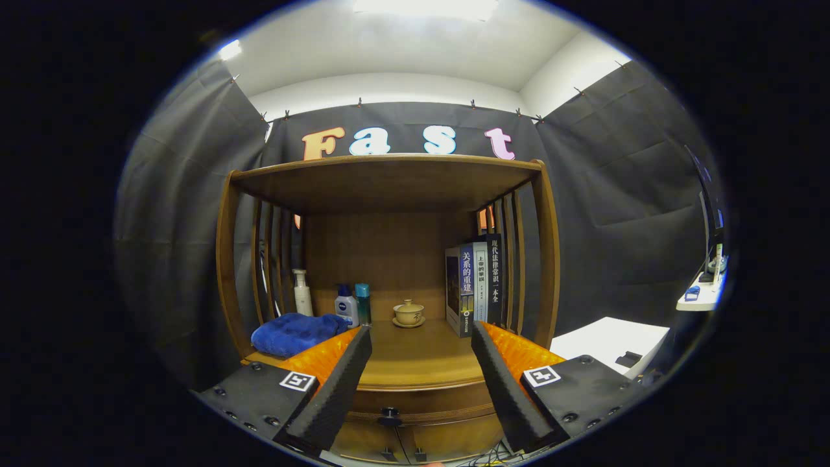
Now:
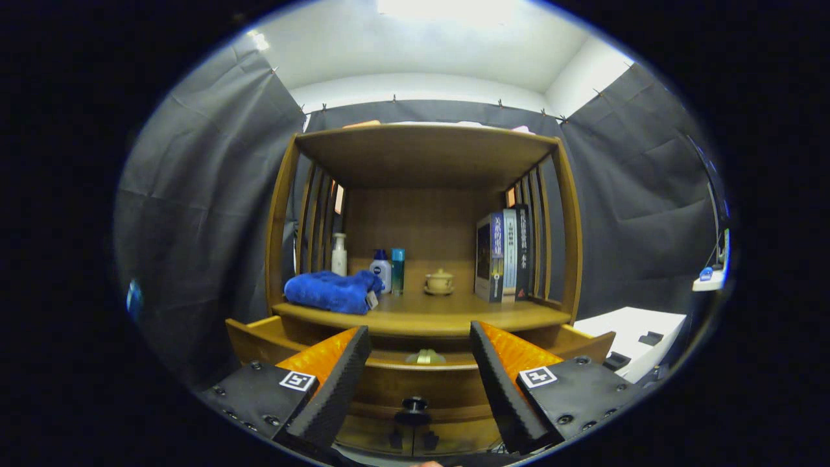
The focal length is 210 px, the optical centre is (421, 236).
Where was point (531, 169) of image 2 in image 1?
[506, 194]
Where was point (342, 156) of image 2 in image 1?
[290, 189]
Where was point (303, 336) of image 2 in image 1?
hidden
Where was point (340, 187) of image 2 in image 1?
[295, 215]
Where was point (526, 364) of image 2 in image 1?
on the gripper
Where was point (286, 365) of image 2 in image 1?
on the gripper
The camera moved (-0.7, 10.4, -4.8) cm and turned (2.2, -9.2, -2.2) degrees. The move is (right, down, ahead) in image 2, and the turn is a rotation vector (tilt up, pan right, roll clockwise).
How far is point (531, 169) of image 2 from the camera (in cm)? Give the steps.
Match in image 1: (506, 194)
Lens distortion: too large to triangulate
Estimated depth ≈ 41.1 cm
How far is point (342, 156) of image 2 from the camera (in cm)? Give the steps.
Match in image 1: (290, 189)
Lens distortion: too large to triangulate
Estimated depth ≈ 39.7 cm
